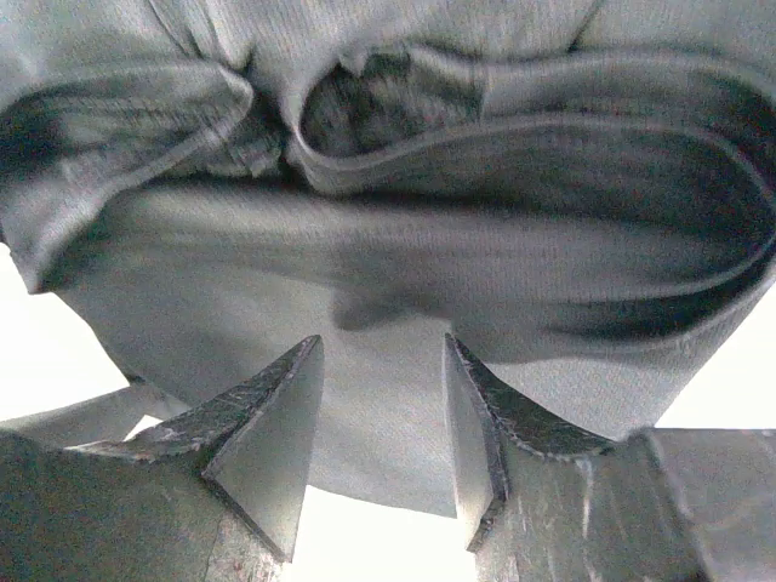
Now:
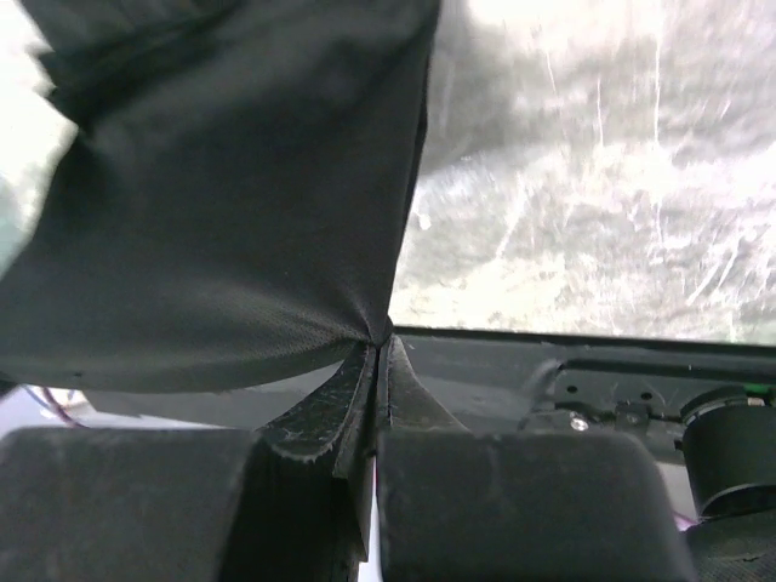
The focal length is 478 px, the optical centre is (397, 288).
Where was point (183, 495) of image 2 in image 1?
on the gripper
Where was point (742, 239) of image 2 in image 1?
out of view
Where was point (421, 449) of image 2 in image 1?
on the gripper
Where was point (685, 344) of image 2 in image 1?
out of view
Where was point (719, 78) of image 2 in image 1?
out of view
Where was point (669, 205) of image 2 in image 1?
out of view
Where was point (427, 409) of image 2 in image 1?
on the gripper
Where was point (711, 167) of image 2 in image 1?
out of view
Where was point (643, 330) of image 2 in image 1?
out of view
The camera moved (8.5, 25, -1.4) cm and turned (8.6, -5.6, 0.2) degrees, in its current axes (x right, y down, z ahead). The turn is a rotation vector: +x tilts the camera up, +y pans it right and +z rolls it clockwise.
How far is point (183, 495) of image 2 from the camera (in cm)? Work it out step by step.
In image 1: it moves with the camera, so can't triangulate
Estimated depth ≈ 3.1 cm
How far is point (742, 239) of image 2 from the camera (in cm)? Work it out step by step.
In image 1: out of view, so can't triangulate
Estimated depth ≈ 22.0 cm
